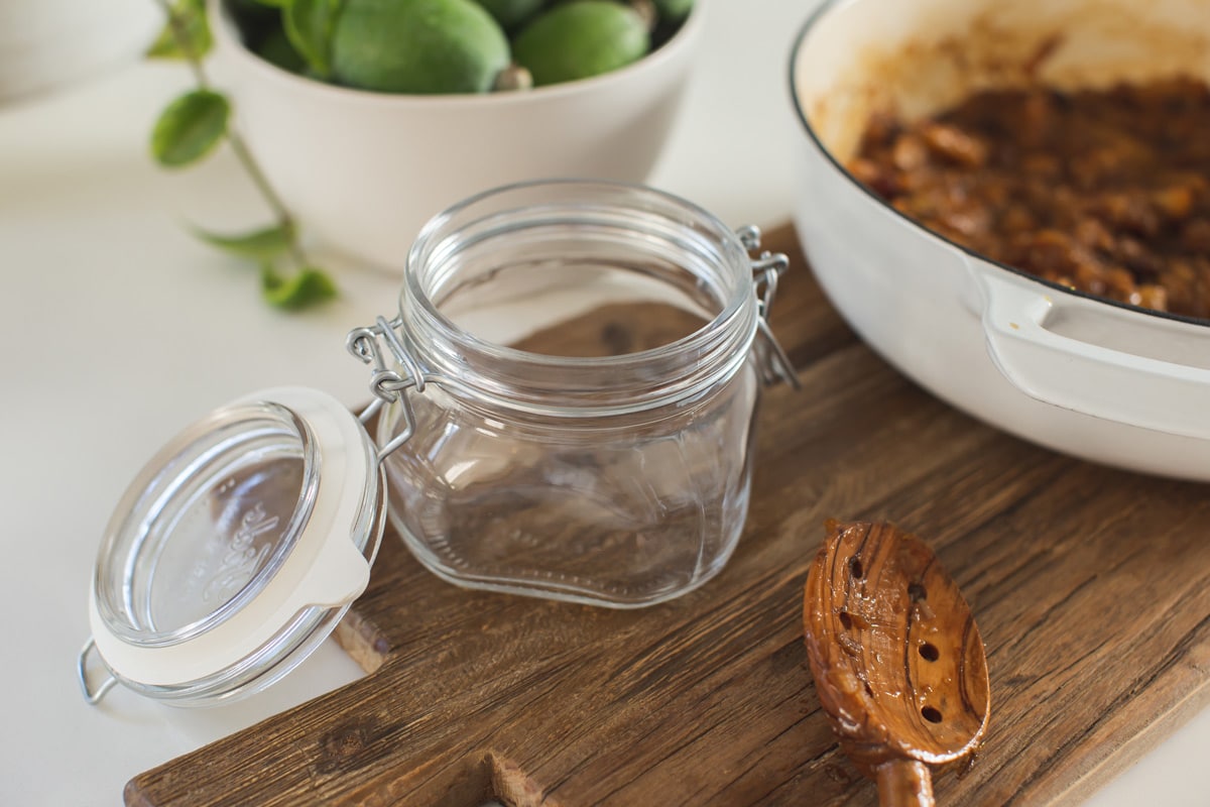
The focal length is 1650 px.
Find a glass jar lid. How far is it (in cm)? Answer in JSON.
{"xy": [235, 550], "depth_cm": 43.1}
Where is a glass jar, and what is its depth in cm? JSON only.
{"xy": [464, 443], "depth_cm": 43.3}
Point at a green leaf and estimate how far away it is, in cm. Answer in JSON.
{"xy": [252, 241], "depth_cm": 57.4}
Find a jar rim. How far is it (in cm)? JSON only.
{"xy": [695, 343], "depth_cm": 40.8}
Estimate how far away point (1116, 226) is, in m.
0.572
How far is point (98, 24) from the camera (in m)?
0.592
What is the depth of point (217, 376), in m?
0.534
